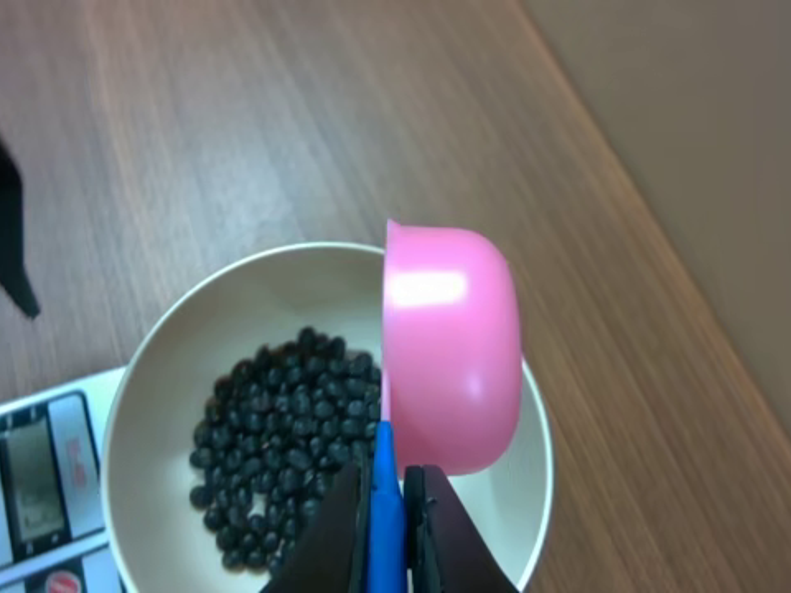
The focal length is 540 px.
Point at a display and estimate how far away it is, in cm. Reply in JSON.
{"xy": [35, 493], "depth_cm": 24.1}
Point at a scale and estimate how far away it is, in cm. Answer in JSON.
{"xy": [25, 447], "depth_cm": 24.8}
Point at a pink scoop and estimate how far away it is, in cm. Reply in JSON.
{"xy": [450, 302], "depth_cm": 12.8}
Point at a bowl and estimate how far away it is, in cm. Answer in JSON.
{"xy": [304, 285], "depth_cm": 24.3}
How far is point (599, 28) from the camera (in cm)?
43.4
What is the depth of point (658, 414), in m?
0.353
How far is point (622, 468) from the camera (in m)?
0.331
